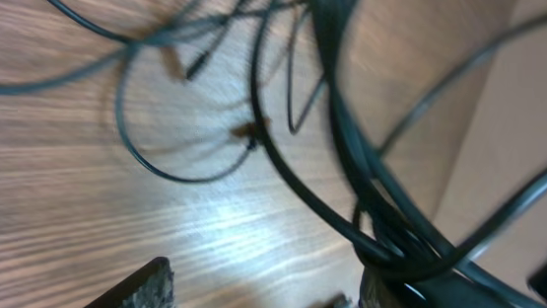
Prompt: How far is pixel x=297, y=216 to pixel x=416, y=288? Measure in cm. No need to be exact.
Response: 27

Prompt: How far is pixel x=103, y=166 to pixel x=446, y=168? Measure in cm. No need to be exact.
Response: 69

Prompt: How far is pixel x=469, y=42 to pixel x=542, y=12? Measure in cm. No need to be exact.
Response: 21

